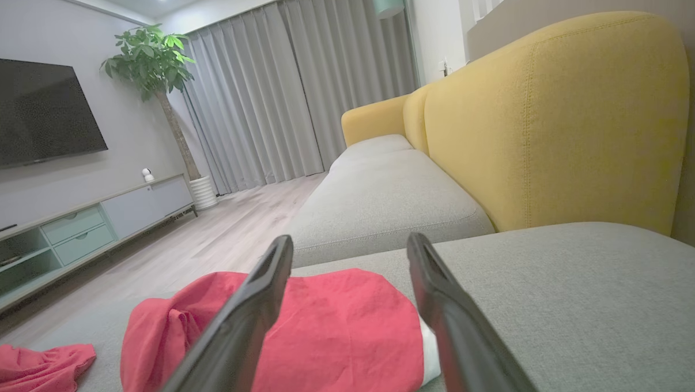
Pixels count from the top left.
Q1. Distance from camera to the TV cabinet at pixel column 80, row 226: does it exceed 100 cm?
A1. yes

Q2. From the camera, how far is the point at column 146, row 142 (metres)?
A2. The point at column 146, row 142 sits about 3.093 m away.

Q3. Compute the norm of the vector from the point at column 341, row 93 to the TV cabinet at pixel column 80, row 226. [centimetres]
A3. Around 296.1 cm, point to point.

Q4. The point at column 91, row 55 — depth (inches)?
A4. The depth is 104.6 in.

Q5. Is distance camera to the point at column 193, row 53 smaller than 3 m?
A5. no

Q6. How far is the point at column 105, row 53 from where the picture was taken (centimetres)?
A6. The depth is 281.4 cm.

